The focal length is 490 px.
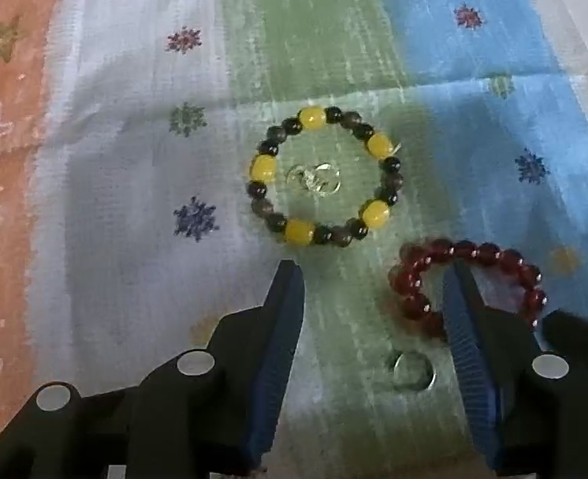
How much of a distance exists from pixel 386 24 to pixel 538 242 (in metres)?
0.165

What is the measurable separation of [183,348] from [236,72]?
153 millimetres

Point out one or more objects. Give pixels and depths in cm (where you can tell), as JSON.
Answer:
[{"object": "striped cloth", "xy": [128, 31], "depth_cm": 27.0}, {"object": "small silver ring", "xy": [414, 371]}]

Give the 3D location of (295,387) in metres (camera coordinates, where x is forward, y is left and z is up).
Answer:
(0.217, 0.001, -0.068)

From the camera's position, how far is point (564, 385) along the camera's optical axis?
0.230 ft

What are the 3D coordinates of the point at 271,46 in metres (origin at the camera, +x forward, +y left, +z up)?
(0.273, 0.016, 0.113)

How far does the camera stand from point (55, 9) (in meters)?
0.273

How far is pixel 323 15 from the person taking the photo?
28.2 cm

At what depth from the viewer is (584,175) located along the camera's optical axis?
0.837 ft

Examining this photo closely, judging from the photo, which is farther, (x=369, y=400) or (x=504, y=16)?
(x=504, y=16)

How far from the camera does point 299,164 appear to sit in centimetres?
25.0

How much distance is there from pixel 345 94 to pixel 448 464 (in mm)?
204

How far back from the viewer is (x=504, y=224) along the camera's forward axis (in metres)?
0.245

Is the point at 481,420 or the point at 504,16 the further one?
the point at 504,16

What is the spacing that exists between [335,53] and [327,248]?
0.120 m

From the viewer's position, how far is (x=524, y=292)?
232 mm

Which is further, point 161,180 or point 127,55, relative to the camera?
point 127,55

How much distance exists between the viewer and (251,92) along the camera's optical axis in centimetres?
26.2
